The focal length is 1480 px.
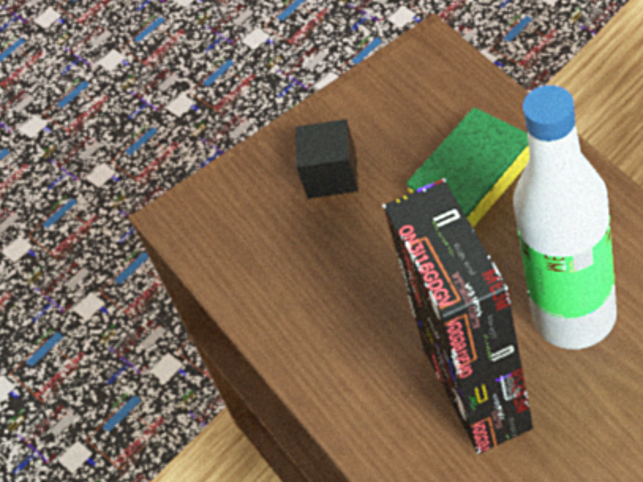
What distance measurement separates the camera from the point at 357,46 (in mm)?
2808

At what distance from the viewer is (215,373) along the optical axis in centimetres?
137.9

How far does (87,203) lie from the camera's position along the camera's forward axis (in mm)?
2716

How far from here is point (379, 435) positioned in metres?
1.032

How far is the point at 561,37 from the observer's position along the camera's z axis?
8.923 feet

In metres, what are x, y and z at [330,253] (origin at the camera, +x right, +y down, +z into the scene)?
(0.007, 0.010, 1.131)

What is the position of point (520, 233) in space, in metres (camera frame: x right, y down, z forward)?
(0.129, -0.005, 0.961)

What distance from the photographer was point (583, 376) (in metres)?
1.026

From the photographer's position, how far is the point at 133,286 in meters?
2.584

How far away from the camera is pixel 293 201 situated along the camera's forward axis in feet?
3.830

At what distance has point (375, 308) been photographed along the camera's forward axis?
43.05 inches

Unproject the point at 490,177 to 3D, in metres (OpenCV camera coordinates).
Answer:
(0.127, -0.047, 1.111)
